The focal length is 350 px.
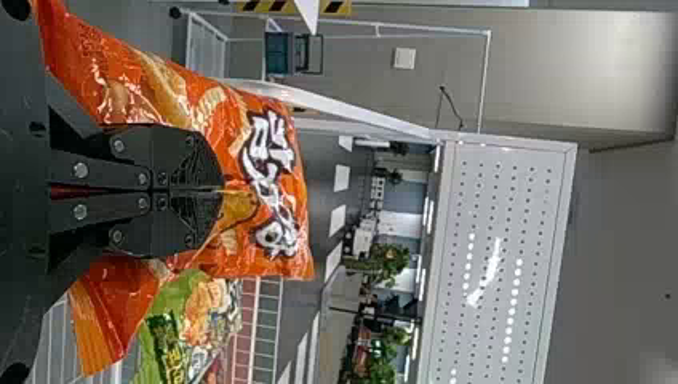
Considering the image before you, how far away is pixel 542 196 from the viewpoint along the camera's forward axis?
53.4cm

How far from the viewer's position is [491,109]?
6.891ft

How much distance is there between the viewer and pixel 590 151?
2736mm

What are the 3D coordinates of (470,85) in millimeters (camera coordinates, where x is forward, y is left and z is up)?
(2127, -812, 648)

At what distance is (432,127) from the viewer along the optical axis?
86.65 inches

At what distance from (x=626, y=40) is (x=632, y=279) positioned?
142.5 cm

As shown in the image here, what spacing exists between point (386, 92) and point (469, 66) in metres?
0.52

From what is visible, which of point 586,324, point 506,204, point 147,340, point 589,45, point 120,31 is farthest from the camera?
point 586,324

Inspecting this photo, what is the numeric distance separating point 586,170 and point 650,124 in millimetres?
893

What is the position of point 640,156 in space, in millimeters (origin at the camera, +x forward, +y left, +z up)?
(2190, -1925, 221)

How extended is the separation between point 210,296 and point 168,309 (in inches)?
3.17

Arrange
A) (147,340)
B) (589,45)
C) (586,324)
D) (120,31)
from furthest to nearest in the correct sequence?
(586,324), (589,45), (120,31), (147,340)

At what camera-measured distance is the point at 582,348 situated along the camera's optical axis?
254.6 cm

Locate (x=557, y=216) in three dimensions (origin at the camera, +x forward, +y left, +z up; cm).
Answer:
(53.3, -33.8, -4.1)

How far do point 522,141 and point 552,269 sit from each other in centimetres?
20.7

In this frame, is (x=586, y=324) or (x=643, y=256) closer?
(x=643, y=256)

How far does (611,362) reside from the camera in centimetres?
222.8

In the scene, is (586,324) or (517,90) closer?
(517,90)

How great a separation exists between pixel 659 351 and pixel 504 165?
218.8 centimetres

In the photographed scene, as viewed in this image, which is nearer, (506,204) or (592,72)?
(506,204)

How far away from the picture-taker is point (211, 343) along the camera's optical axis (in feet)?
1.52

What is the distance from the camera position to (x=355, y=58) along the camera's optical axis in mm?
2228

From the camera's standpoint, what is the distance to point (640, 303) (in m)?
2.04
